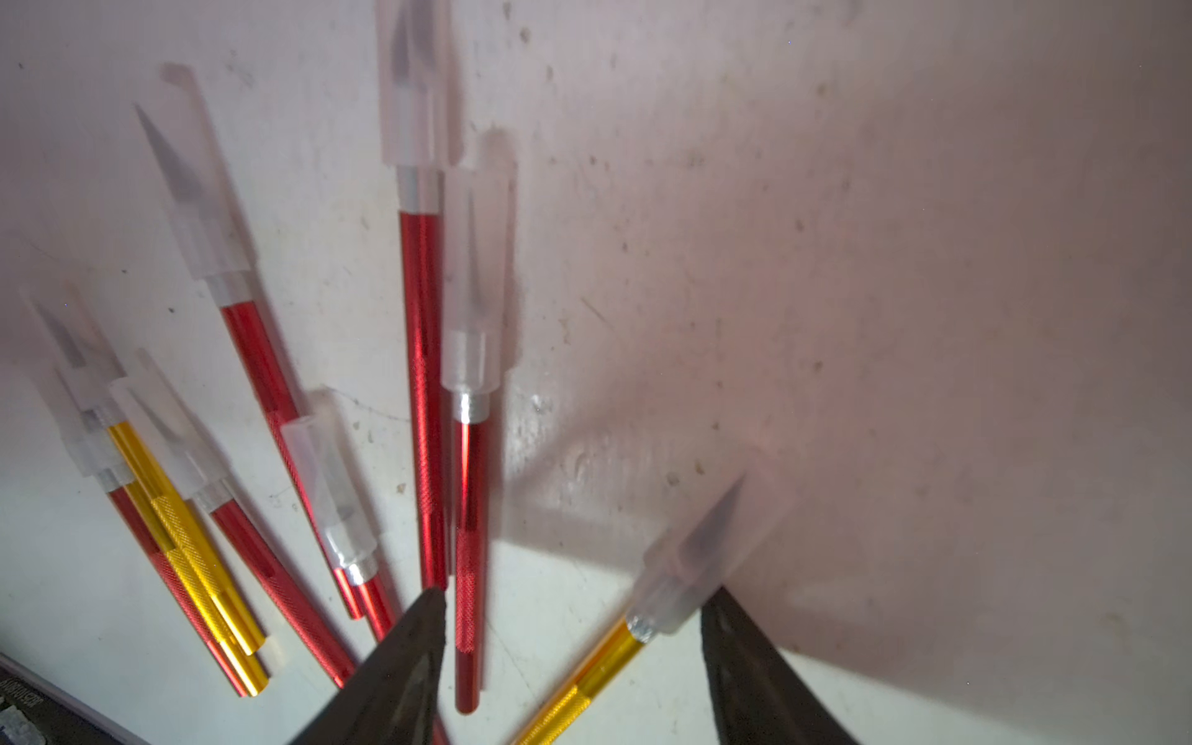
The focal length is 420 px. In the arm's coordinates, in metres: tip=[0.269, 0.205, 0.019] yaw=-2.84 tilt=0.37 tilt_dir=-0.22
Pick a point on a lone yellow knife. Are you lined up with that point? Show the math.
Lone yellow knife: pixel (599, 665)
Going straight down, the gripper lands at: (593, 570)
Gap right in the image ≈ 0.003 m
Gap up in the image ≈ -0.025 m
Image right, in the arm's axes = (cos(yaw), sin(yaw)) = (cos(-2.84), sin(-2.84)) = (-0.955, -0.297)
Image up, in the arm's axes = (-sin(yaw), cos(yaw)) = (0.297, -0.955)
Move = gap right × image right + gap up × image up = 0.003 × (-0.955, -0.297) + (-0.025) × (0.297, -0.955) = (-0.010, 0.023) m
Target = tip + move = (0.269, 0.205) + (-0.010, 0.023) = (0.259, 0.228) m
Distance to move = √((-0.010)² + 0.023²) = 0.025 m
Lined up (within 0.02 m)? 0.025 ≥ 0.02, so no
